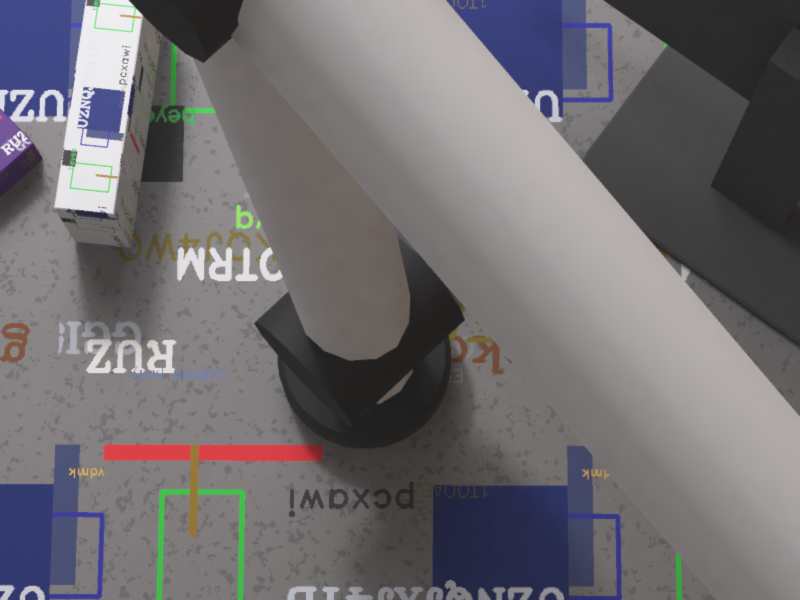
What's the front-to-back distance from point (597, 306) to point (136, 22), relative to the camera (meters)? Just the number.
0.70
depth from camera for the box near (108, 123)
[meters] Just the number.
1.47
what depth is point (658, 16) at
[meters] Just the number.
1.41
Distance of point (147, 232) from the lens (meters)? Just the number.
1.55
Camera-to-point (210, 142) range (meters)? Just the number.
1.57
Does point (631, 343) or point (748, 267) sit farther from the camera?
point (748, 267)
